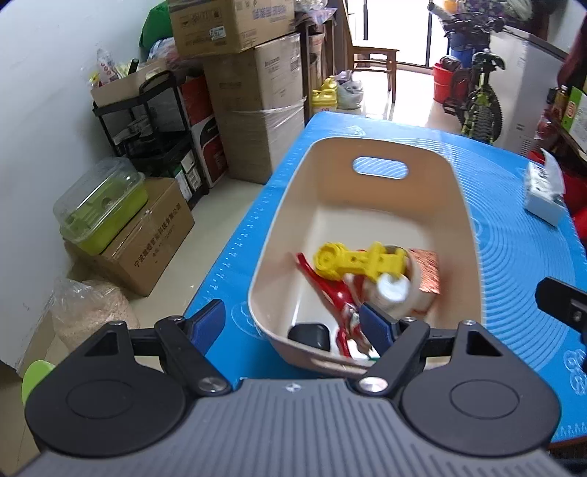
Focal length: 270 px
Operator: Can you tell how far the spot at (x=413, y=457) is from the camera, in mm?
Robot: Approx. 34 mm
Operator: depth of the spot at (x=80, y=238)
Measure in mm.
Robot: Approx. 616 mm
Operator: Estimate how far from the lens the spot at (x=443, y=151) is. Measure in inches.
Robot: Approx. 20.6 in
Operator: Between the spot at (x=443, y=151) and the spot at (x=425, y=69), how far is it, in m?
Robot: Approx. 2.602 m
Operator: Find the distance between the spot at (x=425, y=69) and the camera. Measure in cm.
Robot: Approx. 225.4 cm
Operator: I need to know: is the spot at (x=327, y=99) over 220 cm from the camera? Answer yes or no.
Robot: No
